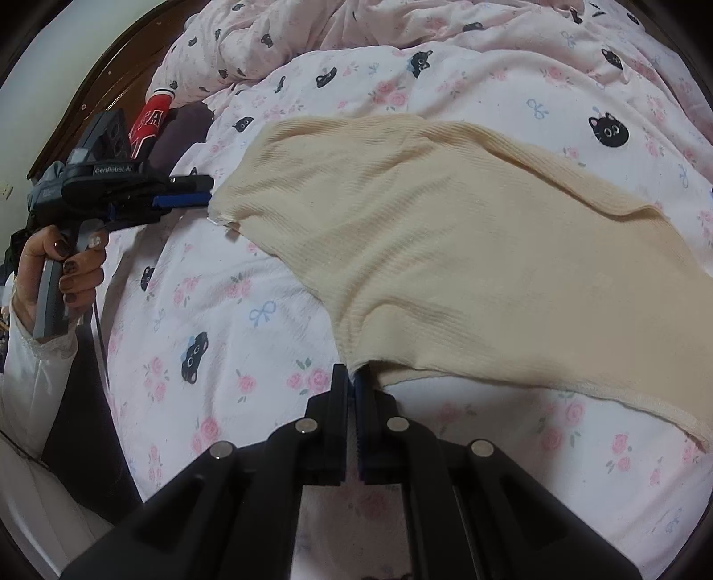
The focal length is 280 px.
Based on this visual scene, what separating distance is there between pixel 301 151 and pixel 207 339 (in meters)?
0.152

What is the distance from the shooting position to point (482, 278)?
0.115 meters

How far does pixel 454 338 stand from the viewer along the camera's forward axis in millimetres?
111

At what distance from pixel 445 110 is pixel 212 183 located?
0.679 ft

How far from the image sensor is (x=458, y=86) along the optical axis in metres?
0.143

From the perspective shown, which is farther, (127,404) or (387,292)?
(127,404)

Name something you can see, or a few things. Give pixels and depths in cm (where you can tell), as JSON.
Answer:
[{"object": "pink cat-print duvet", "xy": [250, 312], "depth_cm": 15.0}, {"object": "wooden headboard", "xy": [89, 103]}, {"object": "cream ribbed garment", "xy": [445, 249], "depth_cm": 12.4}]

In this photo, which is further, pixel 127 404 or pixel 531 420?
pixel 127 404

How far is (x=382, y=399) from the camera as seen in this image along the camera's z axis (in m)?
0.094

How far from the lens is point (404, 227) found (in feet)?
0.446

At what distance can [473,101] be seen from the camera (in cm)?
14.4

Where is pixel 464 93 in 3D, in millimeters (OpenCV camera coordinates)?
(83, -149, 145)

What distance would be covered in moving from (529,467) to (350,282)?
0.401 ft

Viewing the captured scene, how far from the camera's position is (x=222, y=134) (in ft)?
1.018

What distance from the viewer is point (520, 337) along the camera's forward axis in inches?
3.96

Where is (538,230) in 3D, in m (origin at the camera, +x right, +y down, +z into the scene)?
(0.096, -0.035, 0.112)

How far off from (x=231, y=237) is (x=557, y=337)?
210 millimetres
